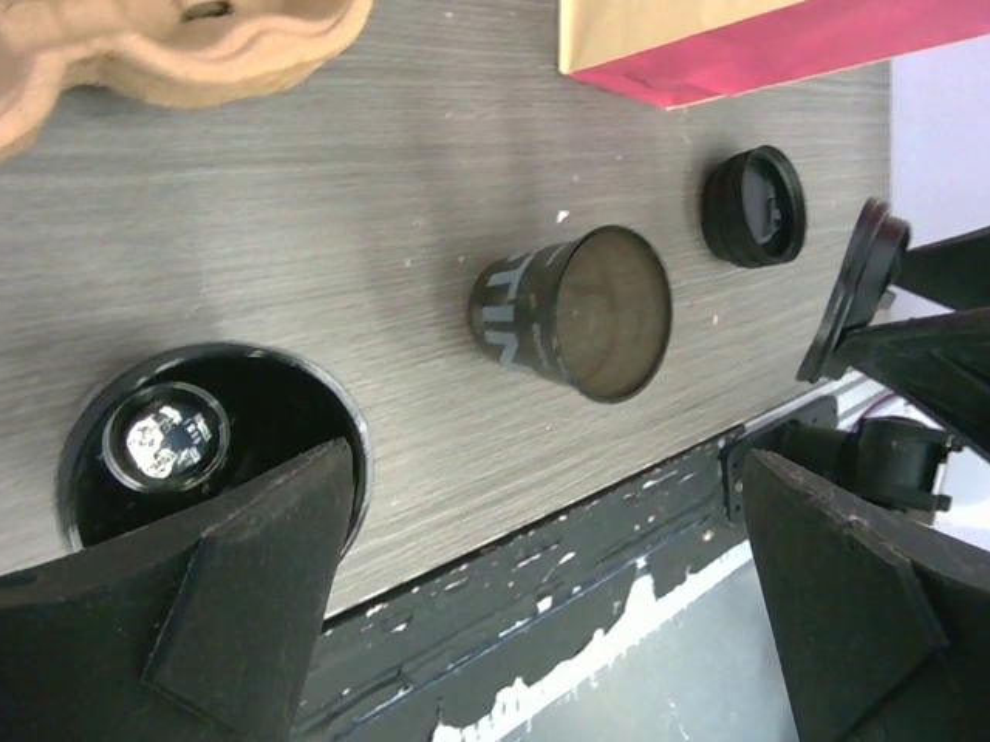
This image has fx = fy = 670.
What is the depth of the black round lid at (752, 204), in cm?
50.0
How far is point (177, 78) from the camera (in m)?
0.21
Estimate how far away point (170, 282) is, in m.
0.28
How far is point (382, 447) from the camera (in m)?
0.36
